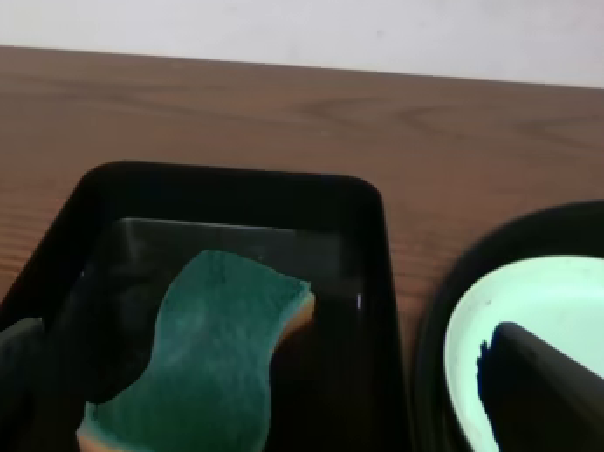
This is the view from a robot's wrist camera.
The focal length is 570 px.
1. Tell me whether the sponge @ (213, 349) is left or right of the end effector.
left
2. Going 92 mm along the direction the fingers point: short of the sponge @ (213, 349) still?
yep
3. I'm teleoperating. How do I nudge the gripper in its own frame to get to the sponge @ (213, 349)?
25 mm left; 122 mm down; 120 mm forward
